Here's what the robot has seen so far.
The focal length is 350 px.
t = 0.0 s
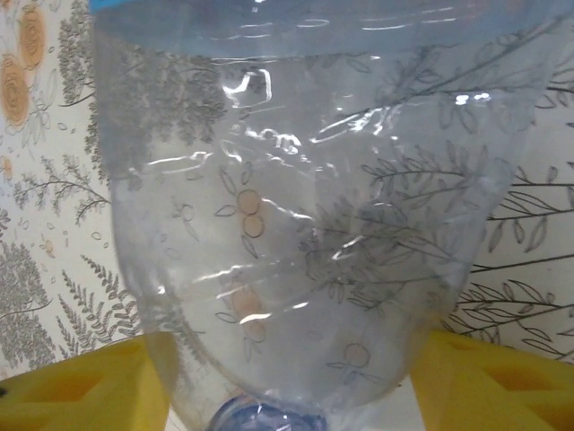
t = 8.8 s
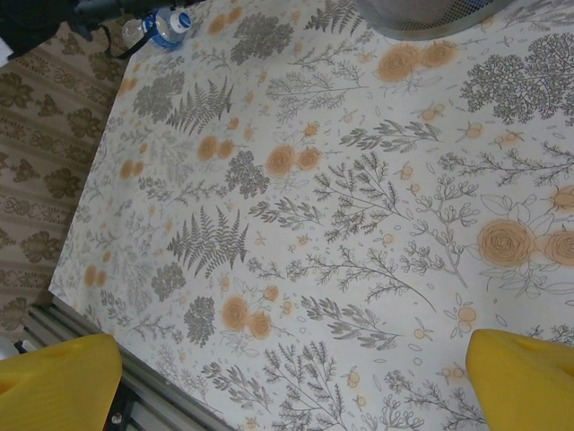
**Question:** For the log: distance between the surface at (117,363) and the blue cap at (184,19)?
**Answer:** They're about 651 millimeters apart.

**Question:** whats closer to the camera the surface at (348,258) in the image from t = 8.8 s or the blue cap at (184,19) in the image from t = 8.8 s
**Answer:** The surface at (348,258) in the image from t = 8.8 s, I think.

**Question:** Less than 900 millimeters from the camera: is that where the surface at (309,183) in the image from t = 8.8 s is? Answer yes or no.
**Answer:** Yes.

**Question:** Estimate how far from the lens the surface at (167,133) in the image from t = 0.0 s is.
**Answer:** Estimated at 135 millimeters.

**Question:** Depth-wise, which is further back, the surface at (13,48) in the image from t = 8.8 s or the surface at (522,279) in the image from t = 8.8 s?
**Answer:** The surface at (13,48) in the image from t = 8.8 s is deeper.

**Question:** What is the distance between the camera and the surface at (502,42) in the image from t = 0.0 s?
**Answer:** Around 73 millimeters.

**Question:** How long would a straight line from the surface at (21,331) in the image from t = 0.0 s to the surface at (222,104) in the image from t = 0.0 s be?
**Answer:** ~263 millimeters

